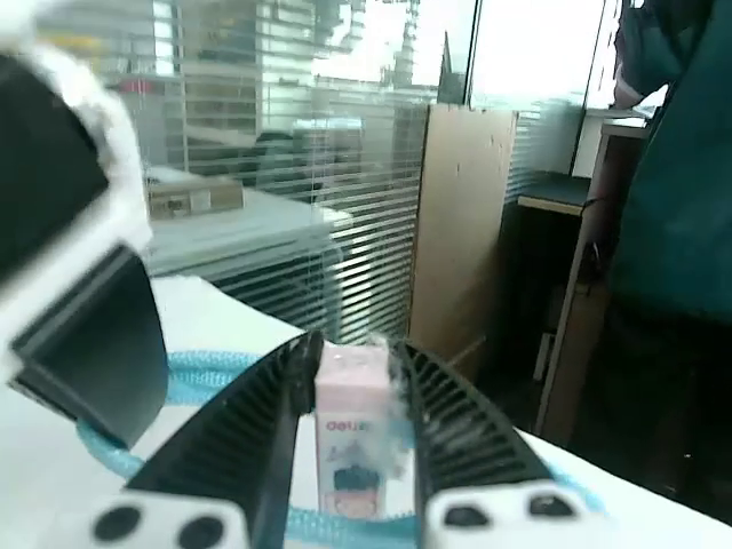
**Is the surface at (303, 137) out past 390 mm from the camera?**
Yes.

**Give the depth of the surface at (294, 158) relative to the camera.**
From the lens, the surface at (294, 158) is about 886 mm away.

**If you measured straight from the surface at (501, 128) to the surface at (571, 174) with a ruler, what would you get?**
Measured point to point, the surface at (501, 128) and the surface at (571, 174) are 774 mm apart.

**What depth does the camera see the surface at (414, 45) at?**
The surface at (414, 45) appears at a camera distance of 1042 mm.

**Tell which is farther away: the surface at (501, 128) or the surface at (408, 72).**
Between the surface at (501, 128) and the surface at (408, 72), the object deeper in the scene is the surface at (501, 128).

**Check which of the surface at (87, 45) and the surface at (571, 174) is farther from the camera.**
Between the surface at (87, 45) and the surface at (571, 174), the greater distance from the camera belongs to the surface at (571, 174).

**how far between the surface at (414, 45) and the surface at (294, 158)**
The direct distance between the surface at (414, 45) and the surface at (294, 158) works out to 376 mm.

